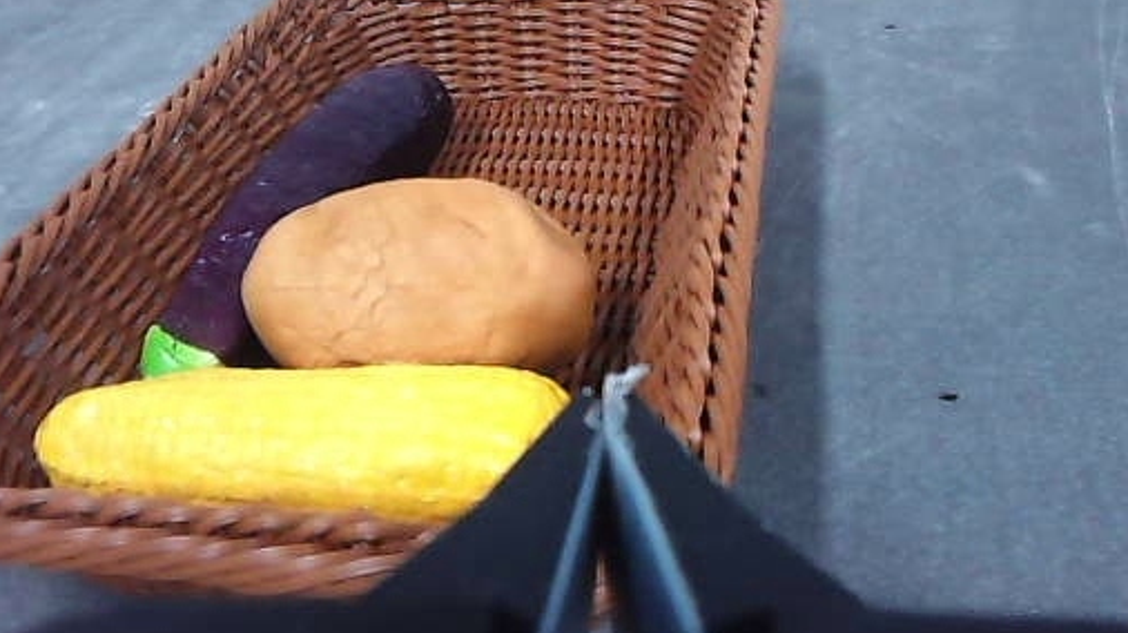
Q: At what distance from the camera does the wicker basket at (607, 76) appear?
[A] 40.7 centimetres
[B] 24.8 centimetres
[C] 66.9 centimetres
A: [A]
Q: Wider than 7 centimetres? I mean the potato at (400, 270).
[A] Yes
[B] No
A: [B]
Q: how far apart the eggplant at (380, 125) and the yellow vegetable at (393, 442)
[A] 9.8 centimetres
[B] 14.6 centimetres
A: [B]
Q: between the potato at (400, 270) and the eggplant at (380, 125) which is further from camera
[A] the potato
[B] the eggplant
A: [B]
